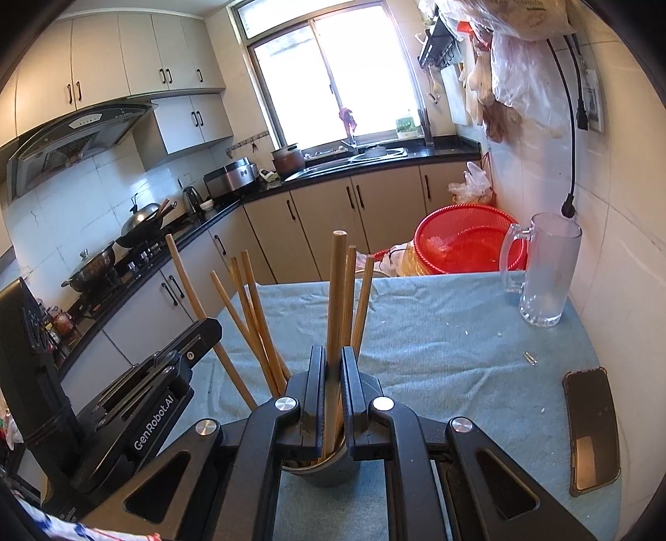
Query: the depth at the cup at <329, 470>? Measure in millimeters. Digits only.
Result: 175
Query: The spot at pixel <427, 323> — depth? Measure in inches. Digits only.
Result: 14.4
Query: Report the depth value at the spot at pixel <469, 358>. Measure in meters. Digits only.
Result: 0.291
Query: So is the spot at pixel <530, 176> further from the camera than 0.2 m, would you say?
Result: Yes.
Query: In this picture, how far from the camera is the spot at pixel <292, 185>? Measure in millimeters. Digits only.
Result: 1369
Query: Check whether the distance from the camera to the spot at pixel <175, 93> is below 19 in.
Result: No.
